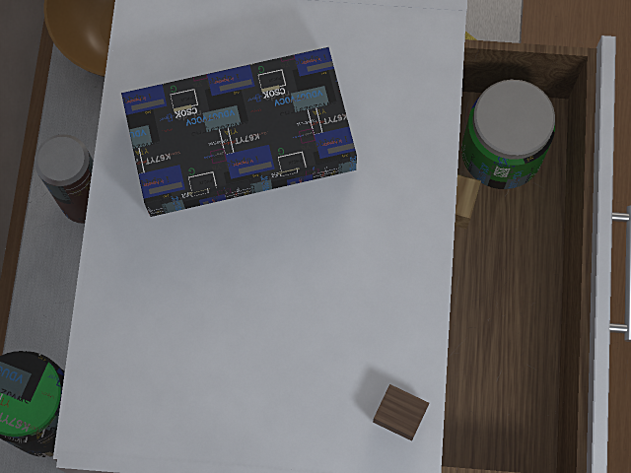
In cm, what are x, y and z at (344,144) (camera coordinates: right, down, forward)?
(2.3, -7.4, 106.3)

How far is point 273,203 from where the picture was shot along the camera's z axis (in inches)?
42.85

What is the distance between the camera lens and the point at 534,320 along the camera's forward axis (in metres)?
1.199

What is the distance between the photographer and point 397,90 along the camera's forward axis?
1115 millimetres

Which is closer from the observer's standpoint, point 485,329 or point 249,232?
point 249,232

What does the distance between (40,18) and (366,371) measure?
151.7 centimetres

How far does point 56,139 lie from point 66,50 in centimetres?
16.2

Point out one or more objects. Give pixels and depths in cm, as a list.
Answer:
- can (66,173): 126.9 cm

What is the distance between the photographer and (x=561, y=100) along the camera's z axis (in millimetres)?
1259

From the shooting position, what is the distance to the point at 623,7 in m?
2.390

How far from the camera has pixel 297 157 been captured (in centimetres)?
106.0

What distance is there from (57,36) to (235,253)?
45.2cm

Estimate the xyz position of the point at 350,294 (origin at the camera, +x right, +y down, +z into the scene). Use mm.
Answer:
(28, 47, 1066)

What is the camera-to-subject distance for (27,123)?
234.3 centimetres

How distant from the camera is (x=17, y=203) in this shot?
7.551 feet

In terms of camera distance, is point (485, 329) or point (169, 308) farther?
point (485, 329)

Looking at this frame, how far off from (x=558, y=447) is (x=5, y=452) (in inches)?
21.75

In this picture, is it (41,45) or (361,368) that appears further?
(41,45)
